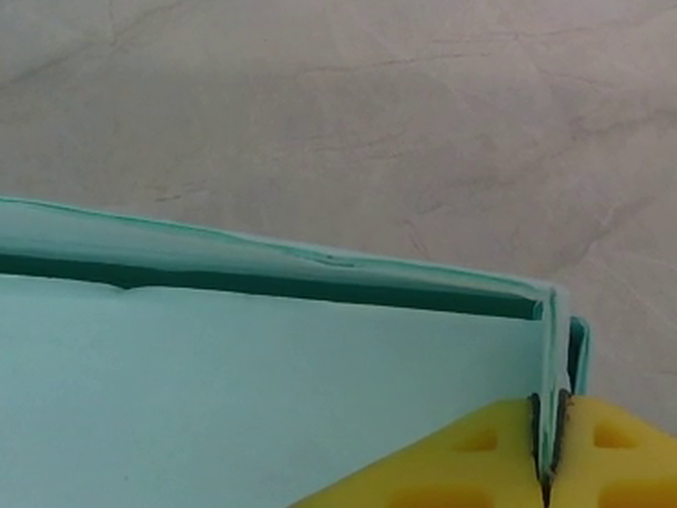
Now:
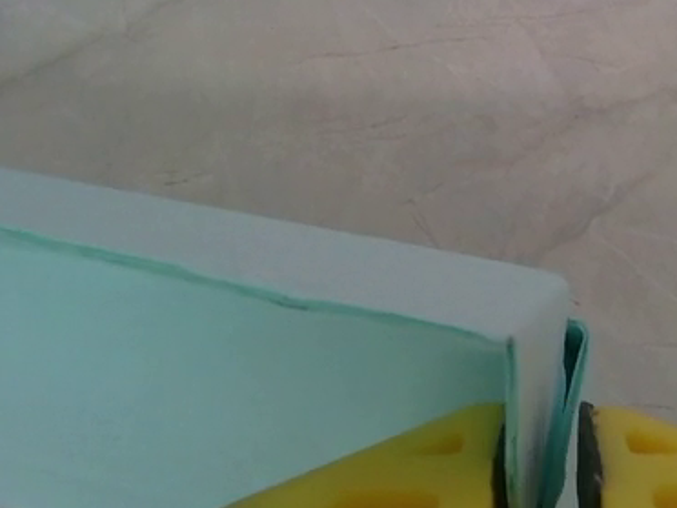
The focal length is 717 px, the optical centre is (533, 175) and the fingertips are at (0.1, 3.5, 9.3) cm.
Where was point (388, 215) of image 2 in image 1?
[385, 236]
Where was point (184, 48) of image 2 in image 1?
[175, 58]
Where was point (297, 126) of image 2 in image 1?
[292, 142]
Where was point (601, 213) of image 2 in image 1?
[600, 237]
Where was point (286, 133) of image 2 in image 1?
[281, 149]
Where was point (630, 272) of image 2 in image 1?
[629, 297]
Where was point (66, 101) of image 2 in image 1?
[52, 111]
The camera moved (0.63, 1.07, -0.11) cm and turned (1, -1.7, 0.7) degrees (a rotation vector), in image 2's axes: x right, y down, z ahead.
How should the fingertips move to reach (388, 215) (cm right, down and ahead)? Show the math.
Match in image 1: (385, 236)
Lens distortion: small
With the camera's turn undone = (385, 236) rotated by (-1, 1.7, -0.7) degrees = (408, 250)
Parallax in y = 250 - 215 = 35 px
Pixels from centre = 250 - 175 = 75 px
Depth = (focal length * move down - pixels from centre * move ahead) / parallax = (717 * 1.07 - 75 * (-0.11)) / 35 = (767.19 - (-8.25)) / 35 = 775.44 / 35 = 22.2 cm
Right of the camera = (x - centre x) * depth / focal length = (388 - 533) * 22.2 / 717 = -4.5 cm
Down from the camera = (y - centre y) * depth / focal length = (215 - 175) * 22.2 / 717 = 1.2 cm
From the fingertips = (right, down, depth) - fingertips = (-4.5, 1.2, 22.2) - (0.1, 3.5, 9.3) = (-4.6, -2.3, 12.9) cm
Between the fingers? no
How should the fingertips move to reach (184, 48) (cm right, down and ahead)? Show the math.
Match in image 1: (175, 58)
Lens distortion: small
With the camera's turn undone = (175, 58) rotated by (-1, 1.7, -0.7) degrees = (201, 77)
Parallax in y = 77 - 48 = 29 px
Pixels from centre = 77 - 175 = -98 px
Depth = (focal length * move down - pixels from centre * move ahead) / parallax = (717 * 1.07 - (-98) * (-0.11)) / 29 = (767.19 - 10.78) / 29 = 756.41 / 29 = 26.1 cm
Right of the camera = (x - centre x) * depth / focal length = (184 - 533) * 26.1 / 717 = -12.7 cm
Down from the camera = (y - centre y) * depth / focal length = (48 - 175) * 26.1 / 717 = -4.6 cm
From the fingertips = (right, down, depth) - fingertips = (-12.7, -4.6, 26.1) - (0.1, 3.5, 9.3) = (-12.8, -8.1, 16.8) cm
Between the fingers? no
